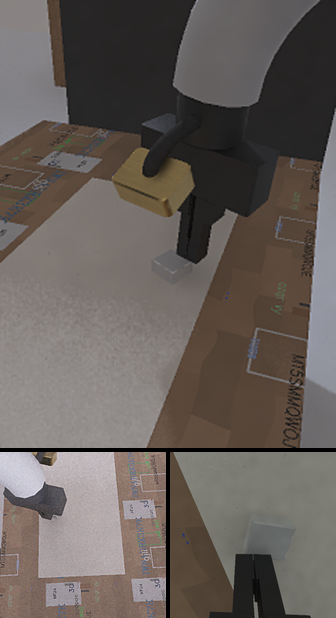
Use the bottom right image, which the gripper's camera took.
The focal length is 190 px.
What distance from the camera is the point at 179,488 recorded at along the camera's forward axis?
0.442 feet

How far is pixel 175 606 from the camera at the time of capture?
18.9 centimetres

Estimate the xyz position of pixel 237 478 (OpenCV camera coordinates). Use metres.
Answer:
(-0.012, -0.042, 0.136)

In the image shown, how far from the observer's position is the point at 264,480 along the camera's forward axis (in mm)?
139

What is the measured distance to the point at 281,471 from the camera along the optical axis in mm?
138

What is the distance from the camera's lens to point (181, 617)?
0.20 meters

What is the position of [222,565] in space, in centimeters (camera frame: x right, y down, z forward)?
(-2.9, 2.9, 17.2)

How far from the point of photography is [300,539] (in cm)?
16.7

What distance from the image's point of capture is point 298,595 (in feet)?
0.65

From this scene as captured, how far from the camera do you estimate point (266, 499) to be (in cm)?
14.6

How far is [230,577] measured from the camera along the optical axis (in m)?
0.18
